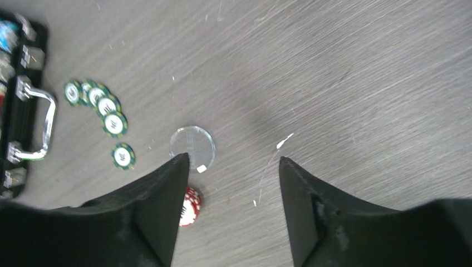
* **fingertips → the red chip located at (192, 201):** 7.1 inches
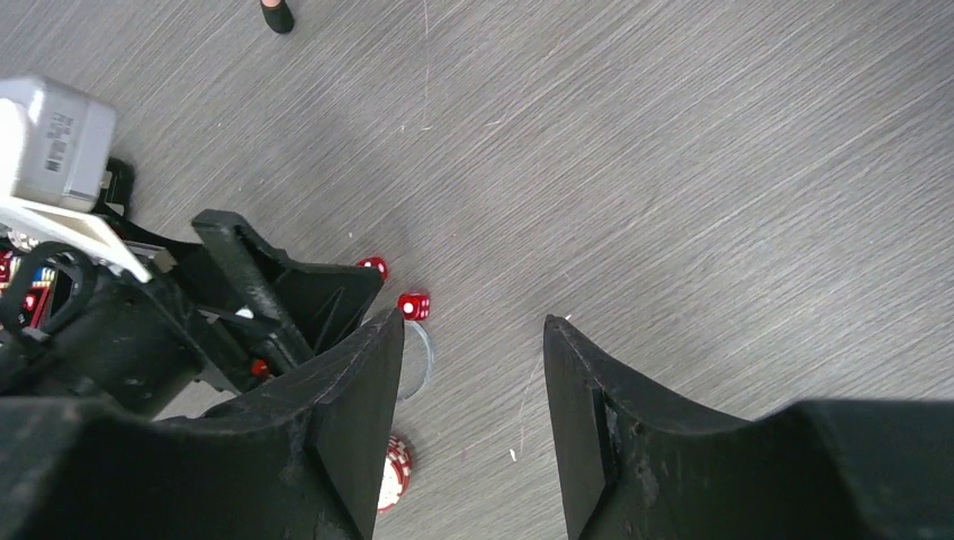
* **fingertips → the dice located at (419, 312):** 7.3 inches
